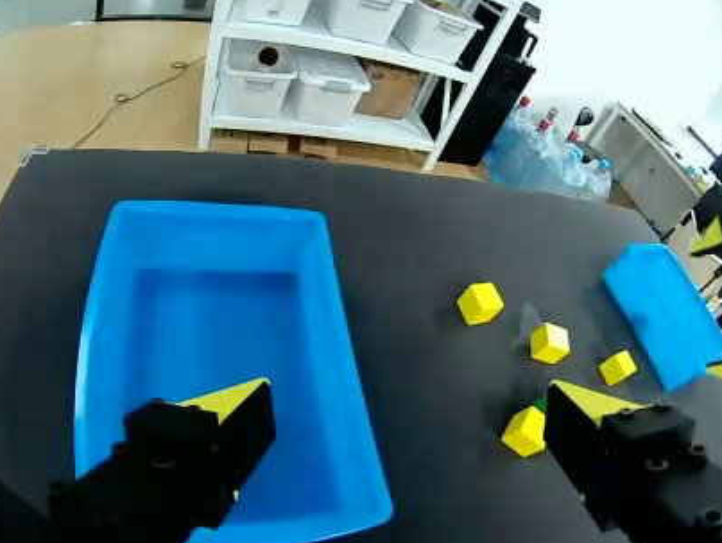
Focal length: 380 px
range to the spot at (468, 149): 190.8 cm
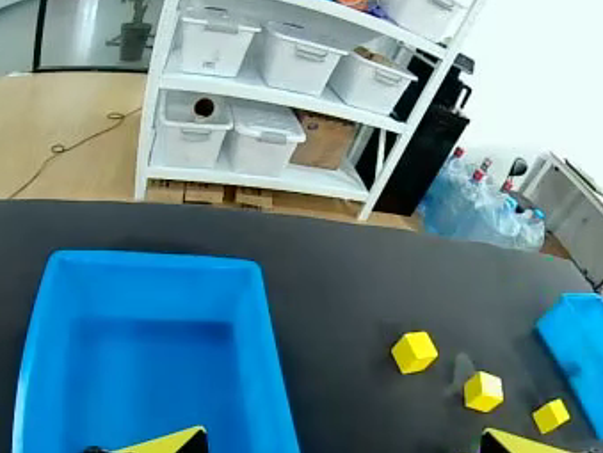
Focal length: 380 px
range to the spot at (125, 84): 236.8 cm
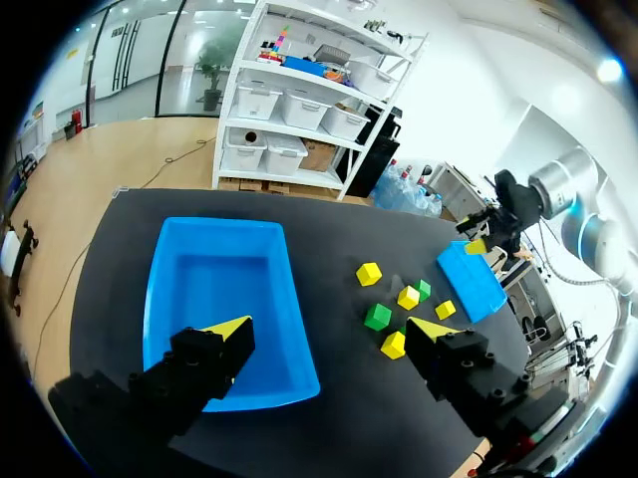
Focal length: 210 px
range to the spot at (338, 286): 35.2 cm
